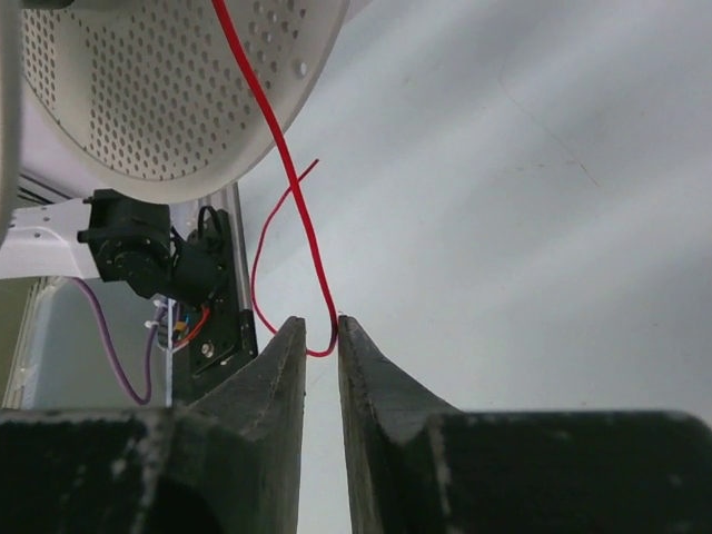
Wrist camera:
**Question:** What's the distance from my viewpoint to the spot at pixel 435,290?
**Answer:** 0.362 m

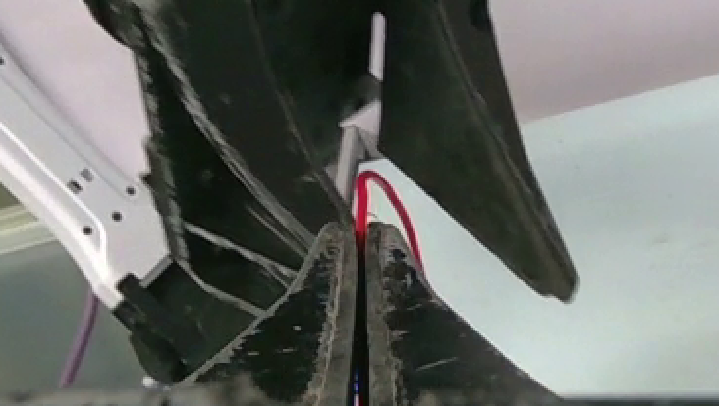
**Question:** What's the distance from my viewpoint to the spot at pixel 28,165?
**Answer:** 0.486 m

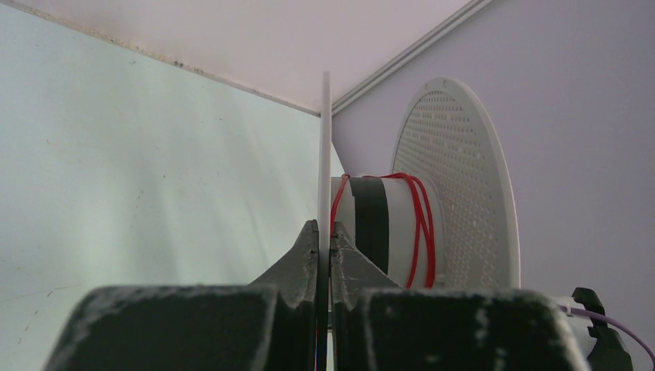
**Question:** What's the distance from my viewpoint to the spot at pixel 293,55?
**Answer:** 0.784 m

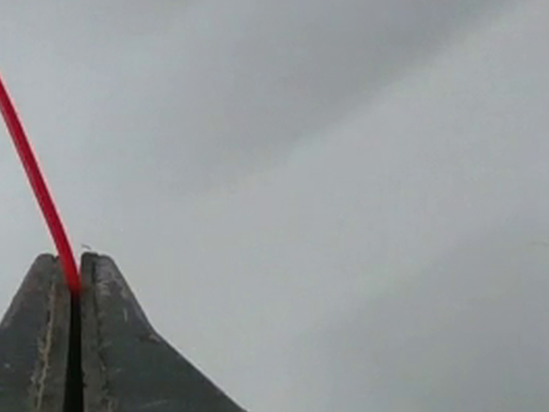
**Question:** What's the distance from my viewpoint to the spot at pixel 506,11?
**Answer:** 0.292 m

